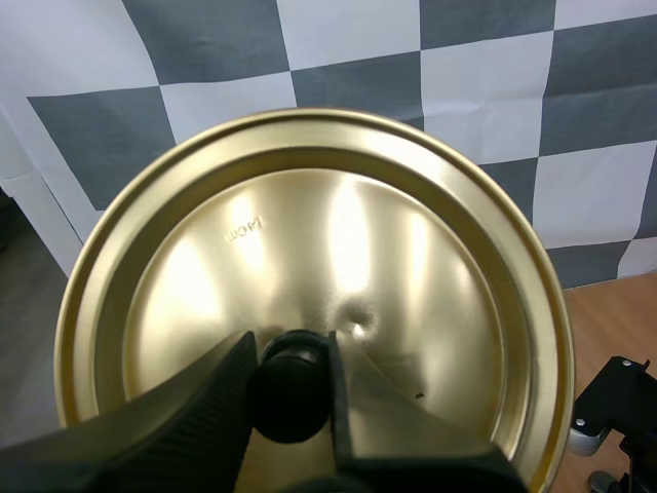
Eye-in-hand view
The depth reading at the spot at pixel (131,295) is 15.2 cm.
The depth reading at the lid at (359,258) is 14.7 cm.
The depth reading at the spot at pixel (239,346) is 11.1 cm.
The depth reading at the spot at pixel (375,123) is 14.5 cm.
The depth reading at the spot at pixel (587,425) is 32.3 cm.
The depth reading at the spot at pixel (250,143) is 14.8 cm.
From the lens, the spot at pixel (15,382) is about 159.9 cm away.
